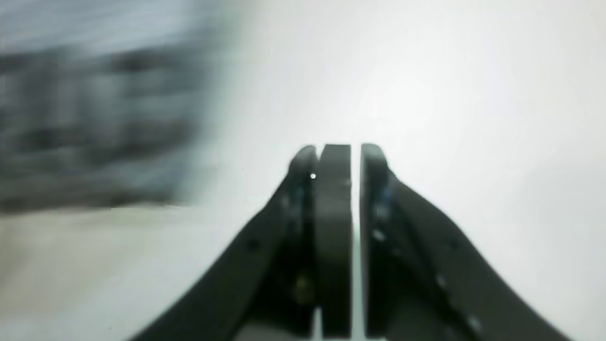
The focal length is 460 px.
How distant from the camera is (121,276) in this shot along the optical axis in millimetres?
174

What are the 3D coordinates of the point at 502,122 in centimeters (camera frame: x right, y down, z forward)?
(7.3, -1.8, 16.0)

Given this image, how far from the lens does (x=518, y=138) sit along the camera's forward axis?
15.9 cm

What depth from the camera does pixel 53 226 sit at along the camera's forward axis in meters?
0.18

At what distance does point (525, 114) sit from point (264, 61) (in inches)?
3.80

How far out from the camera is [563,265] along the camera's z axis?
0.517ft

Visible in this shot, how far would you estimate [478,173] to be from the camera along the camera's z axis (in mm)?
161

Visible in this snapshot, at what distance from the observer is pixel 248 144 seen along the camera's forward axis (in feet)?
0.55

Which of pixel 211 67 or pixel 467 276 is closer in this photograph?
pixel 467 276

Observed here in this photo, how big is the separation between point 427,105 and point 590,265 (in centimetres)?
8.8

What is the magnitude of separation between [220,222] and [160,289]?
3.3 centimetres

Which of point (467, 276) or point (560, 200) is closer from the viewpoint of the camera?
point (467, 276)

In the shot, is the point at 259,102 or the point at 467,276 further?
the point at 259,102

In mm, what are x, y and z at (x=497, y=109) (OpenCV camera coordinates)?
(71, -22, 160)

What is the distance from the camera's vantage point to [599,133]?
156mm

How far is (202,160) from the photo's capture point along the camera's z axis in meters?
0.17

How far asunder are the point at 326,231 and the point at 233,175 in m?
0.08

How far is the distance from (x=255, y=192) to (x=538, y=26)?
0.390 ft

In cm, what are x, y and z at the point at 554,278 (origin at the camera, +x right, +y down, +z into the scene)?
(9.5, 4.1, 15.8)

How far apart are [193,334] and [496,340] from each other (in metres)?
0.04

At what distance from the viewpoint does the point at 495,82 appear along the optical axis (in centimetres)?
16.0
